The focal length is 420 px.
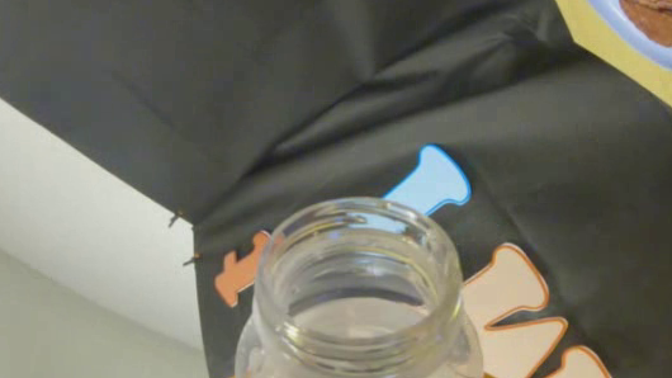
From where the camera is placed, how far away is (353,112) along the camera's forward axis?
3.595 ft

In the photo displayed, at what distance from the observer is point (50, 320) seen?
1.47 m

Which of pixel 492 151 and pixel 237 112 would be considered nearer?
pixel 492 151

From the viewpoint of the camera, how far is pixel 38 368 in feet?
4.24

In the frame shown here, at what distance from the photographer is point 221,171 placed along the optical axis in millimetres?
1246

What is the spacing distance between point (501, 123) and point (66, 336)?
6.355 feet

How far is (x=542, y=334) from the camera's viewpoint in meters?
0.56

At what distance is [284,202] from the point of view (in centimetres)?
123.5

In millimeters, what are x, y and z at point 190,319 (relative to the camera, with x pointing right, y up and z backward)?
(-728, -722, -1877)

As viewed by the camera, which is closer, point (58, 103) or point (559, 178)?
point (559, 178)

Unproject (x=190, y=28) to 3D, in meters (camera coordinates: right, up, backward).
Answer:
(-0.304, 0.381, -0.767)

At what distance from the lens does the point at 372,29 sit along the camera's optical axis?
89.7 centimetres

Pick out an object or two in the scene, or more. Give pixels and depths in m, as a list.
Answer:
- pale blue plate (644, 0): 0.304 m

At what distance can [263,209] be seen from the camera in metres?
1.29

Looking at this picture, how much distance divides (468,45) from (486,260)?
1.956 ft

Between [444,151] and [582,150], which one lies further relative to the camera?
[444,151]

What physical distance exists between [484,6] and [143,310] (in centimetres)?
201.4

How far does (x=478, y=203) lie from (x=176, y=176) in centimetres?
88.0
